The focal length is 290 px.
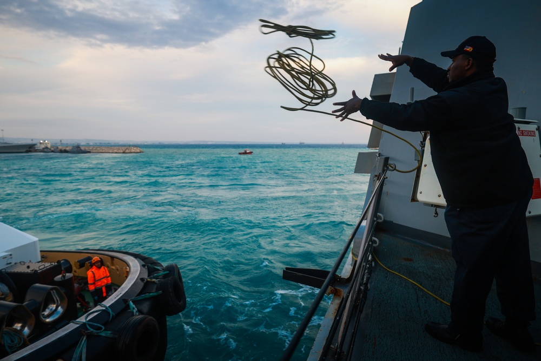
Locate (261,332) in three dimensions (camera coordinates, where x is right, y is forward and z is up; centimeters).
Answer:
(-23, 704, -364)

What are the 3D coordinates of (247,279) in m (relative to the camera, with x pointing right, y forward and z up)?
(-0.77, 9.89, -3.34)

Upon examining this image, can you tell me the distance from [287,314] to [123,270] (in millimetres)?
4189

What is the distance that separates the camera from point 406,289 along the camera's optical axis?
3.00 metres

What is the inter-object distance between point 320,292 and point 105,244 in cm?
1454

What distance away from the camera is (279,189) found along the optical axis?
28.1 meters

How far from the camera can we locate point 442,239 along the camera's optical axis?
4.07m

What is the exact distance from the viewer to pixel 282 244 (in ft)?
43.3

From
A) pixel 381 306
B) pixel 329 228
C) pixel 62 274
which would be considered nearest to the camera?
pixel 381 306

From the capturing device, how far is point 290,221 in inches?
658

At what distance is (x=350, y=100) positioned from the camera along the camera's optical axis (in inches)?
87.6

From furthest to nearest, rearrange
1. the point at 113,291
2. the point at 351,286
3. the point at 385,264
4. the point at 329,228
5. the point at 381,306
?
1. the point at 329,228
2. the point at 113,291
3. the point at 385,264
4. the point at 381,306
5. the point at 351,286

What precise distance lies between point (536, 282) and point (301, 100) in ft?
10.6

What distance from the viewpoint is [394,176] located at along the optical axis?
465 cm

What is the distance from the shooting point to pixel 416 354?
6.86ft

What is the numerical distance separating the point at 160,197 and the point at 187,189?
436 centimetres

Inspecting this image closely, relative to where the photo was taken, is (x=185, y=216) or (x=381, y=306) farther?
(x=185, y=216)

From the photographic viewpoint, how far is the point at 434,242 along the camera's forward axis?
4.16 metres

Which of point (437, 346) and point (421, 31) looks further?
point (421, 31)

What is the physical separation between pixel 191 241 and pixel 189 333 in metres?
6.93

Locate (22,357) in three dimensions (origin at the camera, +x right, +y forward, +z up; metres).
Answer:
(-2.63, 3.12, -1.88)

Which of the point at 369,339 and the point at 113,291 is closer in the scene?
the point at 369,339

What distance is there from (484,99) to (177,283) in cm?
523
